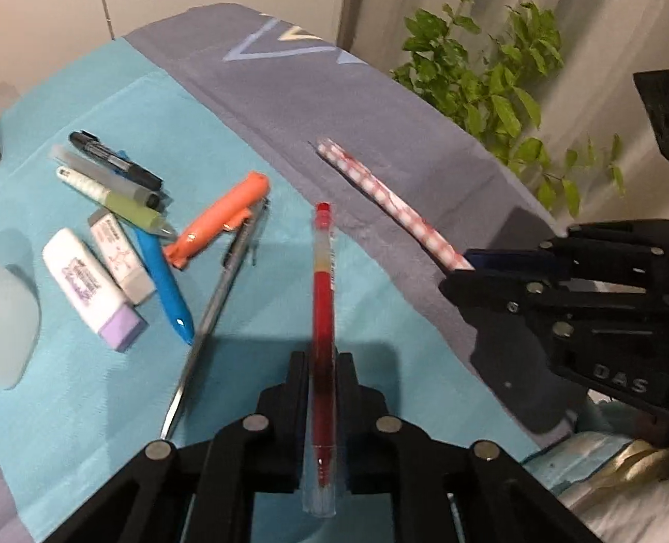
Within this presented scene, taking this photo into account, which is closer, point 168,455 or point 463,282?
point 168,455

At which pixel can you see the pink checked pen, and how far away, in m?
(390, 204), 0.171 m

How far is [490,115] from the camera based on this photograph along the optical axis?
19.17 inches

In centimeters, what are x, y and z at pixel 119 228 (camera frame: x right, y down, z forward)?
(-11.4, -2.4, 14.0)

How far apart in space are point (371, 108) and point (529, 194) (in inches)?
5.42

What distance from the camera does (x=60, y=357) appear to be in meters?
0.114

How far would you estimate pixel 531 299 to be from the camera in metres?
0.108

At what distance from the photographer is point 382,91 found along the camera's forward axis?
0.760 ft

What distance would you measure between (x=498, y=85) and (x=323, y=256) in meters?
0.518

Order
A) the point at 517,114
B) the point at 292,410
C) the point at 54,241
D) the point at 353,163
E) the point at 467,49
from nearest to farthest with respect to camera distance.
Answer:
the point at 292,410 → the point at 54,241 → the point at 353,163 → the point at 517,114 → the point at 467,49

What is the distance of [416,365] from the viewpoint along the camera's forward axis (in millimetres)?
140

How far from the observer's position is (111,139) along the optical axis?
0.177m

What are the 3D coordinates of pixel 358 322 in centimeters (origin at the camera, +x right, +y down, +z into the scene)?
(1.1, 2.4, 14.5)

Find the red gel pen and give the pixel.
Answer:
(324, 307)

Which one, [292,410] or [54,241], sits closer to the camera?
[292,410]

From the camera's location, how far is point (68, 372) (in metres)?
0.111

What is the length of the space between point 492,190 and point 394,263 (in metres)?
0.103

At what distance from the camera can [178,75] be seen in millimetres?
216

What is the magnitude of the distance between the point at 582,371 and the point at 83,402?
206 mm
